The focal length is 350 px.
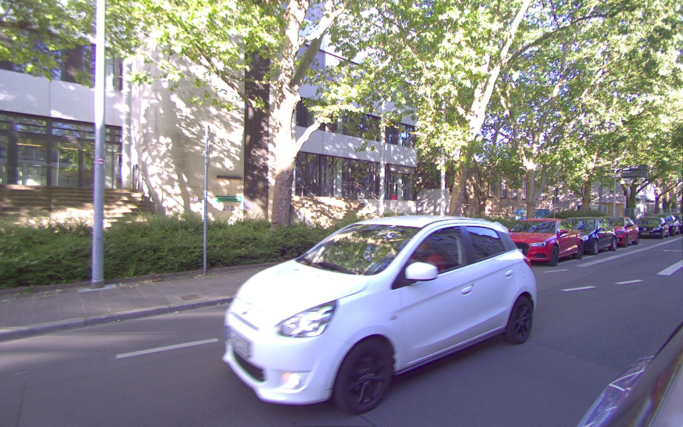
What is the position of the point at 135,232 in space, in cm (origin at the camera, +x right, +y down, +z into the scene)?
(-446, 50, 783)

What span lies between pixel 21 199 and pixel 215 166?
682 centimetres

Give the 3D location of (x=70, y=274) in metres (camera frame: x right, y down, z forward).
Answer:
(-4.96, 1.17, 6.58)

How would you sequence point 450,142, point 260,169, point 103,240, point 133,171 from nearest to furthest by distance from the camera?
1. point 103,240
2. point 450,142
3. point 133,171
4. point 260,169

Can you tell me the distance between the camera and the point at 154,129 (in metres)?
15.1

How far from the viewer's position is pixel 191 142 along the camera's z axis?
15579 mm

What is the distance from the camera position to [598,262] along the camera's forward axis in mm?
10919

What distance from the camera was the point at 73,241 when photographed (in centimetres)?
713

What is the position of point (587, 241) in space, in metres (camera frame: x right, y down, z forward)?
(9.02, 1.11, 12.72)

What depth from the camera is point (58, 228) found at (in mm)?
7659

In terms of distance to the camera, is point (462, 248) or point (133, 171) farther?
point (133, 171)

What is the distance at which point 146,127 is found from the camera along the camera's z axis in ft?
49.9

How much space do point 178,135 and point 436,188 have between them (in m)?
32.8

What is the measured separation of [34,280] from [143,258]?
1.79m

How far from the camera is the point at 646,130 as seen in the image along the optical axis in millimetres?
28417

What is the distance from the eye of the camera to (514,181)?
45601mm

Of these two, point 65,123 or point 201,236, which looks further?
point 65,123

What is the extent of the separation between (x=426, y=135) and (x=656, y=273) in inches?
359

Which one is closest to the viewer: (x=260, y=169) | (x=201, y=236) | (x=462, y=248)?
(x=462, y=248)

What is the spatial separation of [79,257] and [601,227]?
17255 millimetres

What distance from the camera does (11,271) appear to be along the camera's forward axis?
5.99m

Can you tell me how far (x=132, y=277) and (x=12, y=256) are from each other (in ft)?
6.18

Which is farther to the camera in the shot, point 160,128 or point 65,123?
point 65,123
